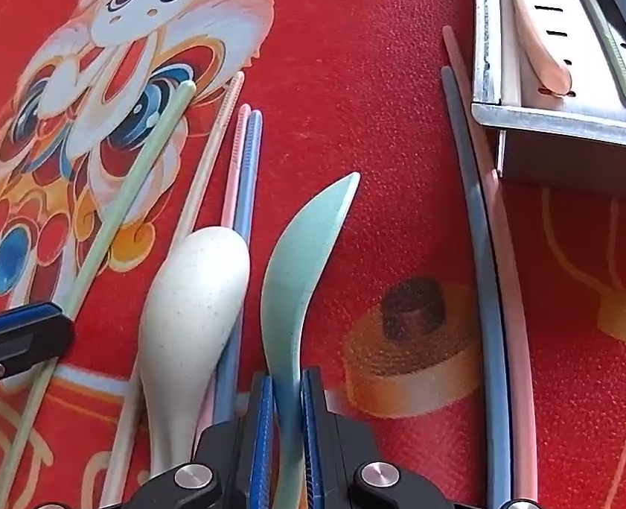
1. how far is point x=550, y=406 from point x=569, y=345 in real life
1.9 centimetres
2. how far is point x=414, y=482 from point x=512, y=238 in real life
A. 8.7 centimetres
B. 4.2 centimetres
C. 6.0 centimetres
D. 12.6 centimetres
A
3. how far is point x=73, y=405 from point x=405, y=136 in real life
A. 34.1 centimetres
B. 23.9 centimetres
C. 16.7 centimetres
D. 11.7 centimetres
C
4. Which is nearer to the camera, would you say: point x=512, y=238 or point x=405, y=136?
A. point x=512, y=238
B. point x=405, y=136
A
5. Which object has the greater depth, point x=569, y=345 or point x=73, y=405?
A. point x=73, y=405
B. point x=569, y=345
A
